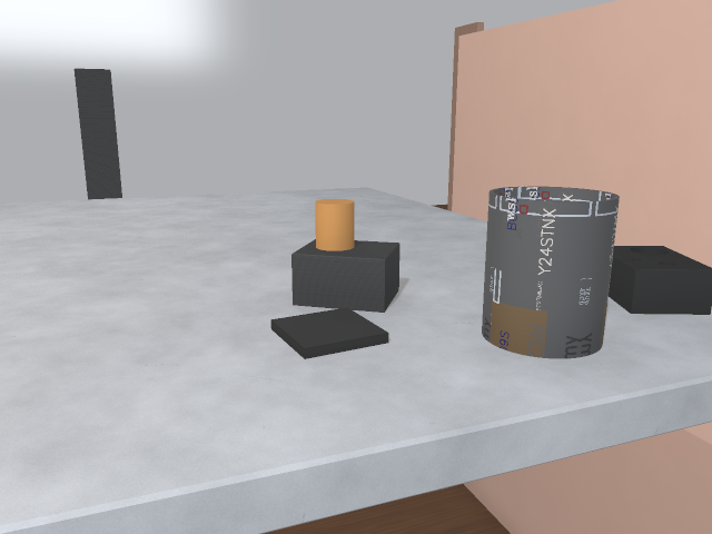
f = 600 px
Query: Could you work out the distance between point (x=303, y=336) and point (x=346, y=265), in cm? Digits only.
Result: 8
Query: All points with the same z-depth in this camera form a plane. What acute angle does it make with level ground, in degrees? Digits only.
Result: 76
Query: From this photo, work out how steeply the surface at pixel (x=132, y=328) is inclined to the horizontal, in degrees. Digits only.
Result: 0
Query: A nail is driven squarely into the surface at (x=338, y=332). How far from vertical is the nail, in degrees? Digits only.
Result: 0
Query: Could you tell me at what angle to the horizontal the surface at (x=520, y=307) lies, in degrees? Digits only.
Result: 90
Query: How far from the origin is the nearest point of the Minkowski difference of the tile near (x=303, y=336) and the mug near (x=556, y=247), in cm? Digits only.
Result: 6
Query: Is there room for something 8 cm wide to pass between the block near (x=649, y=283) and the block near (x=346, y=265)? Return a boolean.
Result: True
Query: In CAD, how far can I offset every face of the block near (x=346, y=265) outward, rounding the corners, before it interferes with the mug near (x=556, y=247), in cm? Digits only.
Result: 7
